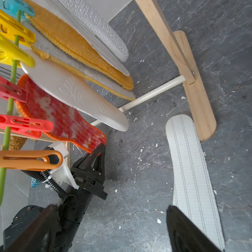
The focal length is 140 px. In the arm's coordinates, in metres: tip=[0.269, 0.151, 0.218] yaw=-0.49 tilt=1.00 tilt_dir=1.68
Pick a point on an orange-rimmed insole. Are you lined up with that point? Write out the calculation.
Orange-rimmed insole: at (62, 118)
Spot straight below the gripper: (195, 192)
Gap right in the image ≈ -0.142 m
Gap up in the image ≈ 0.107 m
Image right, in the arm's axes = (cos(yaw), sin(yaw)) = (cos(-0.49), sin(-0.49)) = (0.882, -0.471)
Image up, in the arm's axes = (-sin(yaw), cos(yaw)) = (0.471, 0.882)
Move = gap right * image right + gap up * image up = -0.142 * (0.882, -0.471) + 0.107 * (0.471, 0.882) = (-0.075, 0.161) m
New position = tip + move = (0.269, 0.151) + (-0.075, 0.161) = (0.194, 0.312) m
Distance to move = sqrt((-0.075)^2 + 0.161^2) = 0.178 m
Lined up (within 0.02 m)? 0.178 >= 0.02, so no
